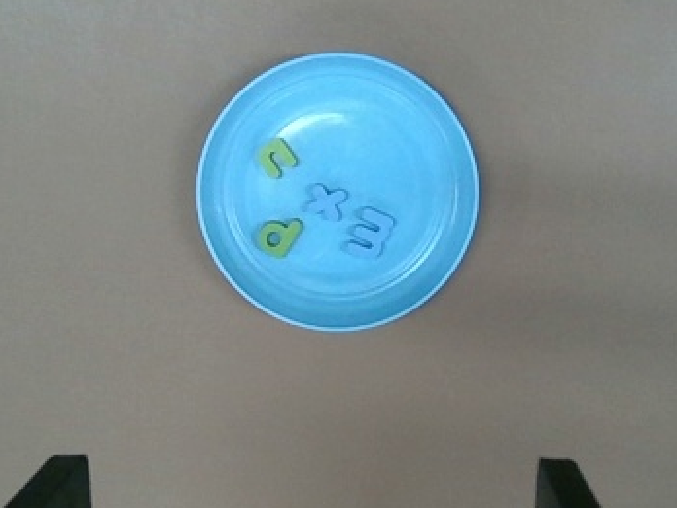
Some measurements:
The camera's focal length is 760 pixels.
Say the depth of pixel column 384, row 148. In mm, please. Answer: 548 millimeters
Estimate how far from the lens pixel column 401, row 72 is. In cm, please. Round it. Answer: 51 centimeters
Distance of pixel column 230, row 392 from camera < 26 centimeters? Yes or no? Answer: no
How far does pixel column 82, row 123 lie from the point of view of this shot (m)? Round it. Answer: 0.54 meters
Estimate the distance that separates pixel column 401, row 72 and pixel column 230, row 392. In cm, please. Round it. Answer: 28 centimeters
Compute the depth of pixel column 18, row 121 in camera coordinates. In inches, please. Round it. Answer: 21 inches
